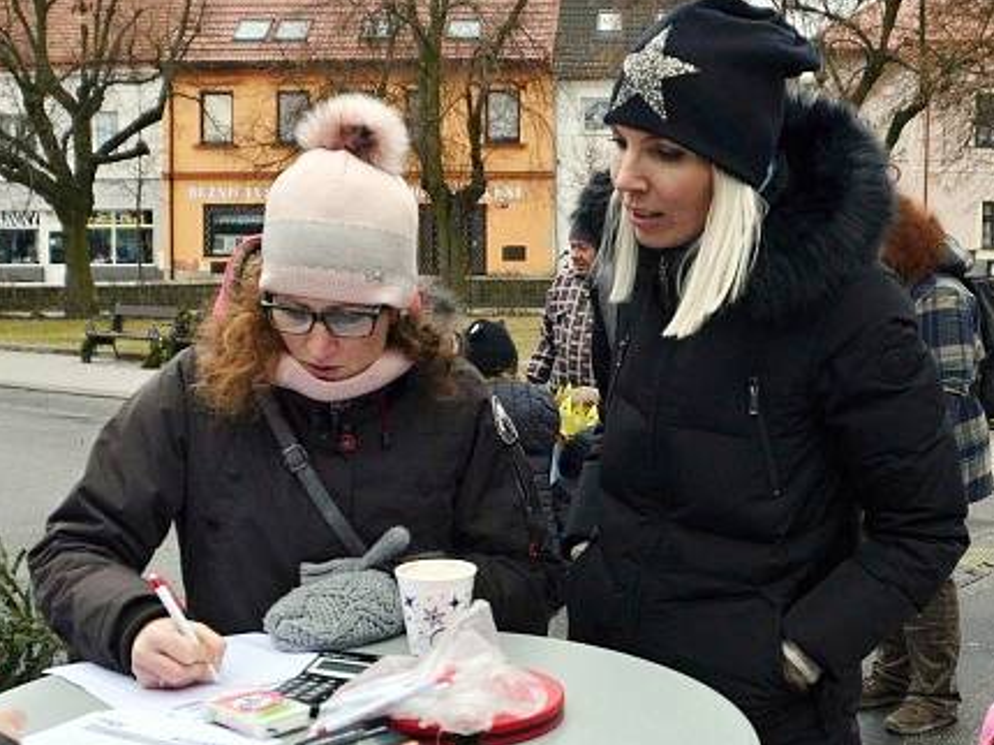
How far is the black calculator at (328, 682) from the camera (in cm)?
213.9
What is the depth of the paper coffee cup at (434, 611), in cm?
221.7
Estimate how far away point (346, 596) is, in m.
2.34
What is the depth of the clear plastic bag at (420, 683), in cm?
198.1
